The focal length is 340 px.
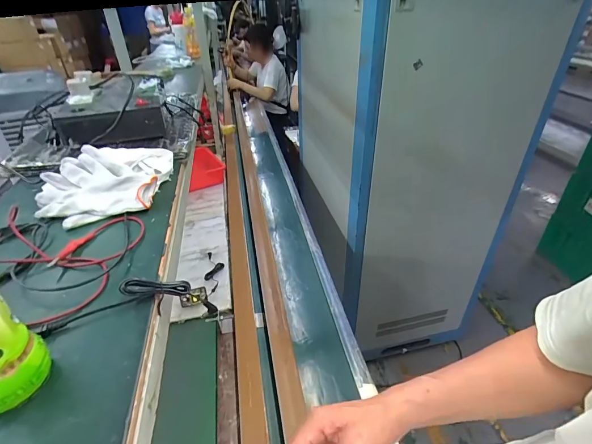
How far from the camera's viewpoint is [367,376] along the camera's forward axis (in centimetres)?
76.7

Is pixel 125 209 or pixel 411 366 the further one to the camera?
pixel 411 366

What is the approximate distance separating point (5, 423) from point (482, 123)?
4.086 ft

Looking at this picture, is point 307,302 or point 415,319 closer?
point 307,302

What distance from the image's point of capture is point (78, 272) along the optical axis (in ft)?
1.416

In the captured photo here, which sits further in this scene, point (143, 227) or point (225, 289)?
point (225, 289)

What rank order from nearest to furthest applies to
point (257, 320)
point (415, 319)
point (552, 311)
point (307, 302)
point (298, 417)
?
point (552, 311), point (298, 417), point (257, 320), point (307, 302), point (415, 319)

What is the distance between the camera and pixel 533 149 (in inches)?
48.48

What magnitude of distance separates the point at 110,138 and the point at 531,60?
45.53 inches

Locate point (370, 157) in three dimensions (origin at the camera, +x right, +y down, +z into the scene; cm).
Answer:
(24.9, -21.6, 113.4)

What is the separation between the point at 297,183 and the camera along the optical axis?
5.597 feet

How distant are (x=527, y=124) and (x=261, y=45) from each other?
197.5 cm

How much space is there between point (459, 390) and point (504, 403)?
0.056 m

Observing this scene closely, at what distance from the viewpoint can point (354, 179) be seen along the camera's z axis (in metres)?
1.174

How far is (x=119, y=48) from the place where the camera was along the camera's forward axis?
5.156 ft

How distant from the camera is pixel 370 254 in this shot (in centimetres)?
127.9

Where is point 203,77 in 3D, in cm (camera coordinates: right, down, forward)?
(-45.5, -70.8, 165.5)

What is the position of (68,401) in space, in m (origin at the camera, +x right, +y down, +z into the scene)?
(-0.197, 0.155, 0.292)

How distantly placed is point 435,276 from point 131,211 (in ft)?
4.290

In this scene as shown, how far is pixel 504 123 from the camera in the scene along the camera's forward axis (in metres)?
1.082

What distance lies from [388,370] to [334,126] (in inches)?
47.98

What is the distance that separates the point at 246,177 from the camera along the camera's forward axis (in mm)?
1668

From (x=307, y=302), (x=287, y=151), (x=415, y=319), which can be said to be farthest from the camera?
(x=287, y=151)
